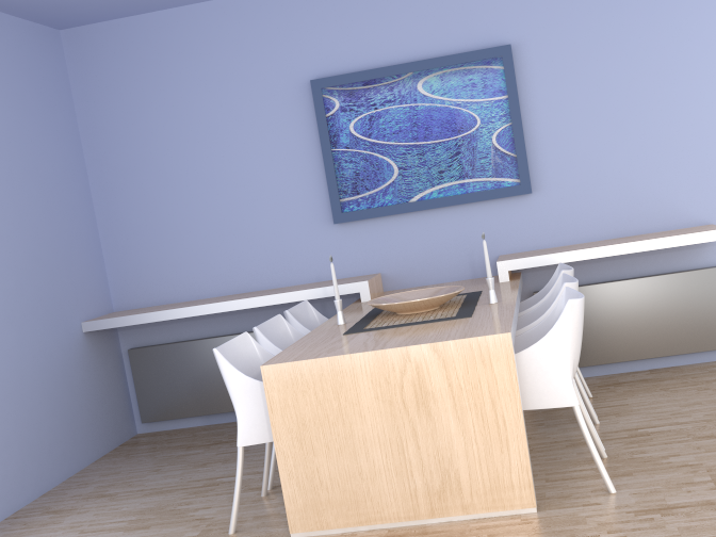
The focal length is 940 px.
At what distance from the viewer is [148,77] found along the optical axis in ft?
20.3

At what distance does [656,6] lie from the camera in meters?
5.56

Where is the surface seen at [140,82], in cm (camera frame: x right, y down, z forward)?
(-140, -119, 621)

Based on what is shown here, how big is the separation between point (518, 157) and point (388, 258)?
103 centimetres

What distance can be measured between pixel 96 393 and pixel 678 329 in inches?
143

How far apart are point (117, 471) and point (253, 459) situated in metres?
0.85

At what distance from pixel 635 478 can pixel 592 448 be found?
28 centimetres

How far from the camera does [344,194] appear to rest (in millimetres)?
5958

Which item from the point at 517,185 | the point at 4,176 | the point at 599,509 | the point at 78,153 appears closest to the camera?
the point at 599,509

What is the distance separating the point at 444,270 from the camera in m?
5.95

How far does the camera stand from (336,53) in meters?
5.95

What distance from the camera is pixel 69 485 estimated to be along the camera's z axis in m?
5.34

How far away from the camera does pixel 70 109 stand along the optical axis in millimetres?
6255

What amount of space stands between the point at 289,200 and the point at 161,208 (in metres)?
0.86

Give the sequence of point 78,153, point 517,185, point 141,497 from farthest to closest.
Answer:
1. point 78,153
2. point 517,185
3. point 141,497

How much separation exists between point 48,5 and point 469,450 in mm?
3711

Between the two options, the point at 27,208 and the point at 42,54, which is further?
the point at 42,54

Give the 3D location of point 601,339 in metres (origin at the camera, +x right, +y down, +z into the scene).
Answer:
(1.50, 0.44, 5.73)

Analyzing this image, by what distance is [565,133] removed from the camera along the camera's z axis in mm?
5735

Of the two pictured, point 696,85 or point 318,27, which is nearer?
point 696,85

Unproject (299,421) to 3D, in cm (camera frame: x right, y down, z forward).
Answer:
(-23, 61, 377)

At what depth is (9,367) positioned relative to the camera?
5.12 metres

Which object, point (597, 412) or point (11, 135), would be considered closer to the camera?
point (597, 412)
